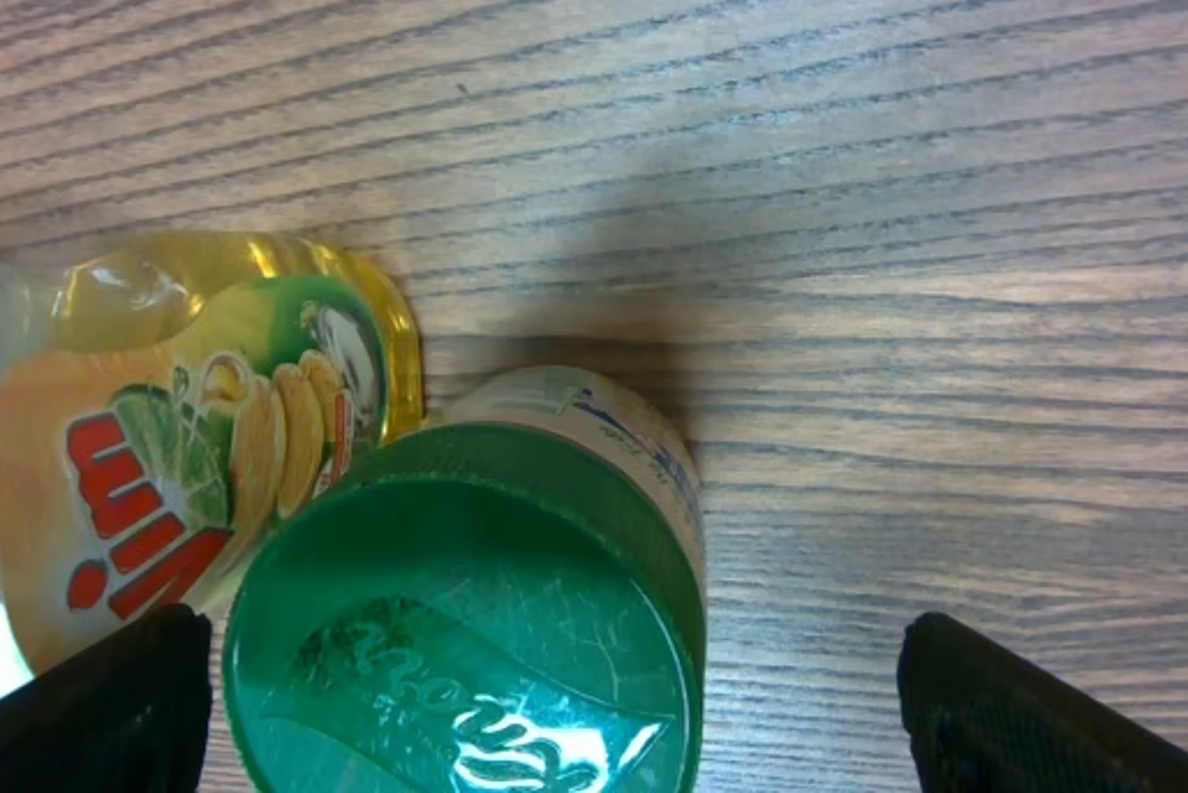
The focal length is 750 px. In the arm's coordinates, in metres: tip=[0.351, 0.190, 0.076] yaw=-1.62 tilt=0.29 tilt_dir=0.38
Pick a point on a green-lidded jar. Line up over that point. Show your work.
Green-lidded jar: pixel (465, 639)
Spot straight below the gripper: (571, 649)
Offset right in the picture ≈ -0.014 m
Offset up in the picture ≈ 0.000 m
Picture right, in the arm's axes = (cos(yaw), sin(yaw)) = (cos(-1.62), sin(-1.62)) = (-0.049, -0.999)
Picture up, in the arm's axes = (-sin(yaw), cos(yaw)) = (0.999, -0.049)
Move = offset right * picture right + offset up * picture up = -0.014 * (-0.049, -0.999) + 0.000 * (0.999, -0.049) = (0.001, 0.014) m
Target = tip + move = (0.351, 0.190) + (0.001, 0.014) = (0.352, 0.204) m
Distance to move = sqrt(0.001^2 + 0.014^2) = 0.014 m
Lined up before moving (within 0.02 m)? 0.014 < 0.02, so yes
